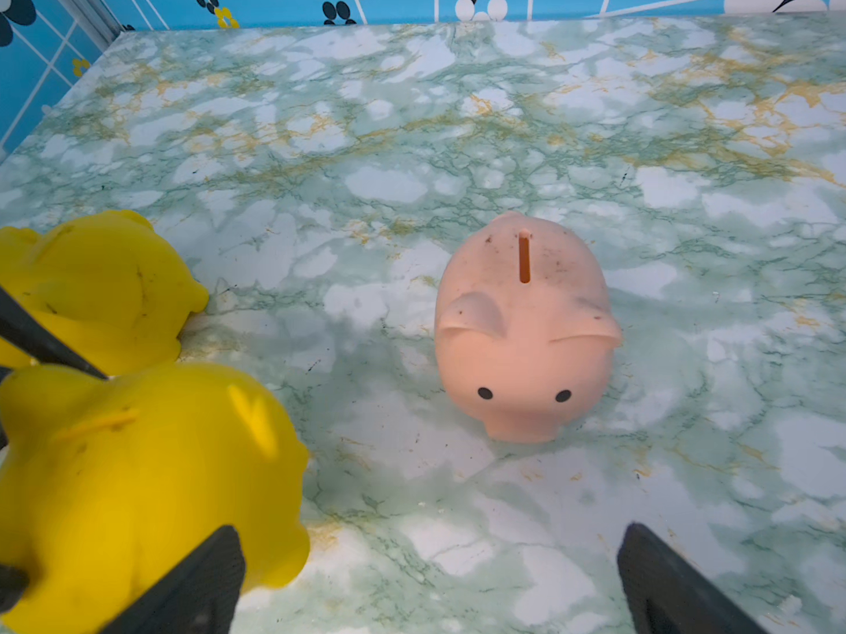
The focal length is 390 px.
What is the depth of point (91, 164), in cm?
46.7
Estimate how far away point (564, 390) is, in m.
0.18
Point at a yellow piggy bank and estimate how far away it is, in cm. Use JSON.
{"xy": [150, 457], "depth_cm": 13.3}
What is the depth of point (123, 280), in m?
0.28
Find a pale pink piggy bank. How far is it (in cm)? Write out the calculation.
Pixel: (528, 334)
Edges: (458, 249), (590, 408)
Span in pixels = √((590 − 458)² + (408 − 249)²) = 207 px
Actual span ≈ 10.2 cm
Distance = focal length × actual span ÷ span in pixels = 390 × 10.2 ÷ 207 = 19.2 cm
